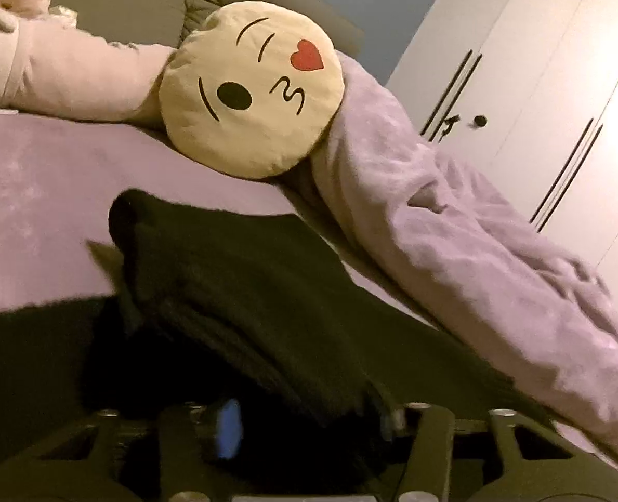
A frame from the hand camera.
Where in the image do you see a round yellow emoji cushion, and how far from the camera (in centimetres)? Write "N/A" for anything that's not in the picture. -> [252, 91], 50.4 cm
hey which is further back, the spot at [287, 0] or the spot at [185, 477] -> the spot at [287, 0]
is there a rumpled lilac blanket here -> yep
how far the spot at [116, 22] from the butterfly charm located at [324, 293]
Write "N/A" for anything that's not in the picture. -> N/A
